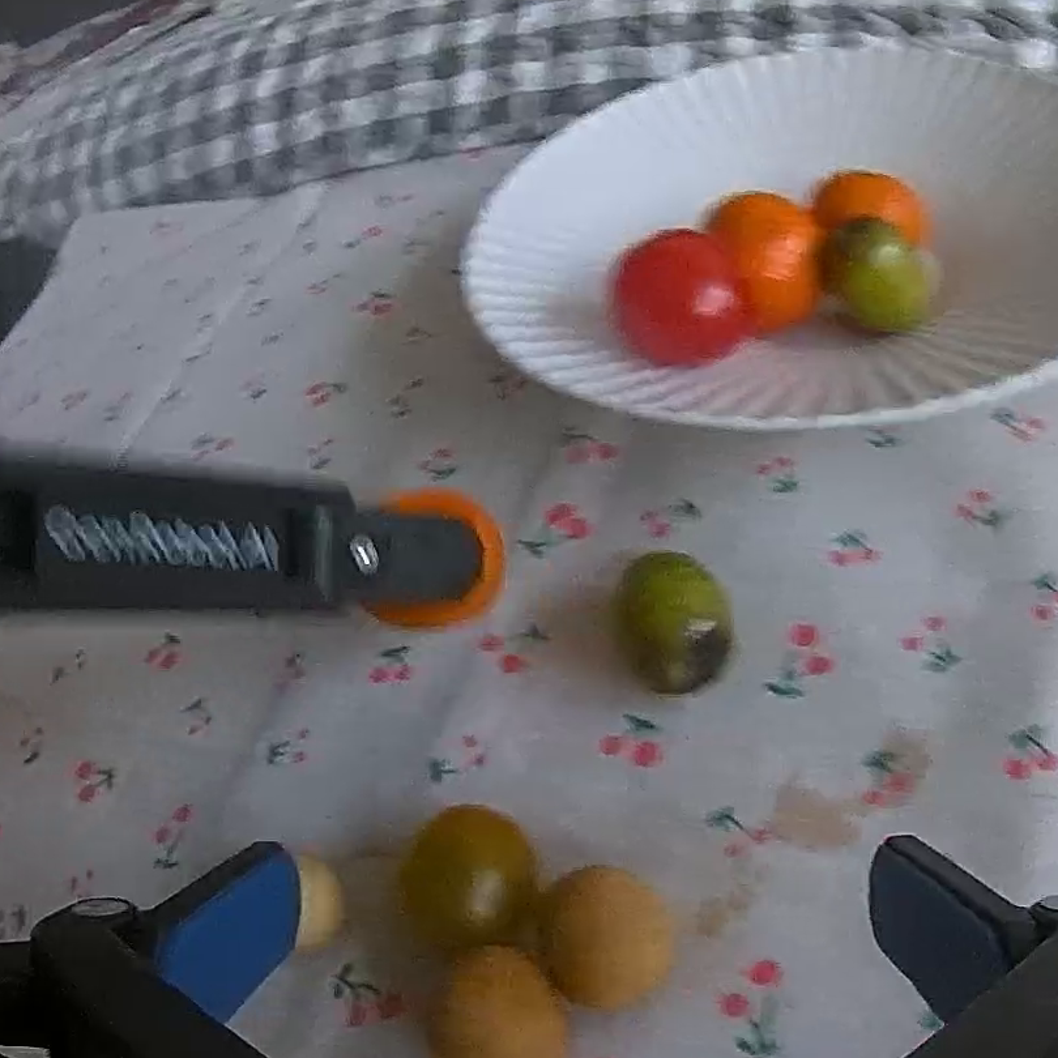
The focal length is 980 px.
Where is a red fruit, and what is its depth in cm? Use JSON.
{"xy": [675, 295], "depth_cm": 23.2}
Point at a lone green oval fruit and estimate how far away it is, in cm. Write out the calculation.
Position in the image: (672, 621)
Opposite edges: (674, 553), (674, 695)
Apparent size = 695 − 553 = 142 px
True size ≈ 3.1 cm
Depth = focal length × true size ÷ apparent size = 980 × 3.1 ÷ 142 = 21.4 cm
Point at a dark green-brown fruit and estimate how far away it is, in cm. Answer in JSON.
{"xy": [466, 875], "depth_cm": 18.2}
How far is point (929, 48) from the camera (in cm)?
31.9
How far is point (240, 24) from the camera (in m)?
0.478
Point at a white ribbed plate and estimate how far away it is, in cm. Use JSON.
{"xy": [1044, 146], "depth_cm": 26.2}
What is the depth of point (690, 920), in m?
0.185
